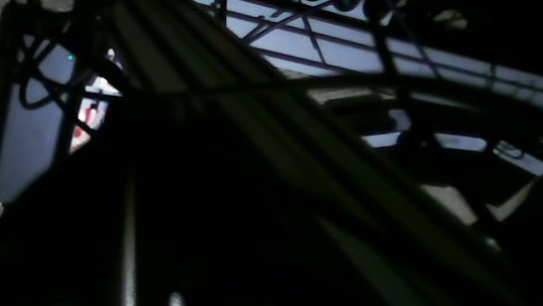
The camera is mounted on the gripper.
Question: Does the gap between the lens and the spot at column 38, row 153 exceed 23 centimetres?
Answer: Yep

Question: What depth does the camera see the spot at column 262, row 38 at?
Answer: 58 centimetres

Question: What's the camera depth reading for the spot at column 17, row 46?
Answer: 54 centimetres

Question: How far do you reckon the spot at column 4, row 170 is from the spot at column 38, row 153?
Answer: 5 centimetres

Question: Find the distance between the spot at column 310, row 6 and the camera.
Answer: 59 centimetres

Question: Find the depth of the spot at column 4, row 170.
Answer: 57 centimetres

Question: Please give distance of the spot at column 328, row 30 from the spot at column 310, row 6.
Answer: 3 centimetres

